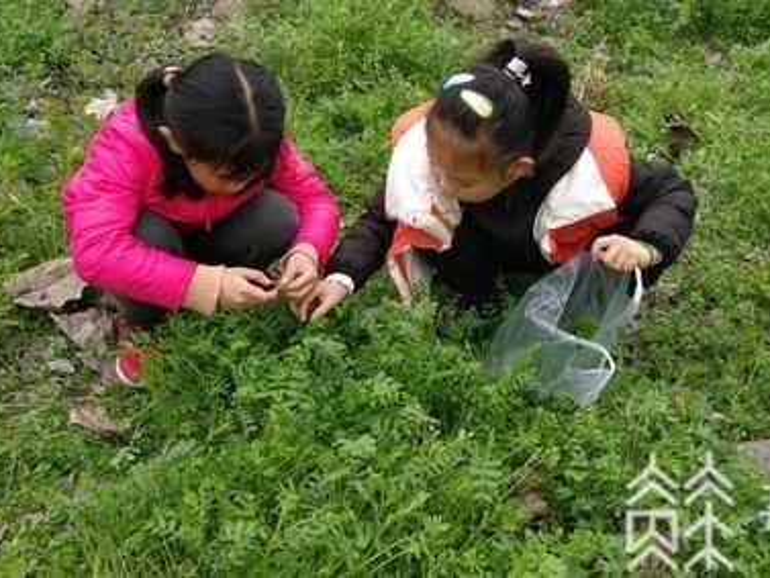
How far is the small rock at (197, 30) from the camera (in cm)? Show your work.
Edge pixels: (182, 32), (215, 32)
Real span ≈ 16.5 cm
Span in the image = 215 − 182 = 33 px
Focal length ≈ 960 px
Depth = focal length × real span ÷ span in the image = 960 × 16.5 ÷ 33 = 480.0 cm
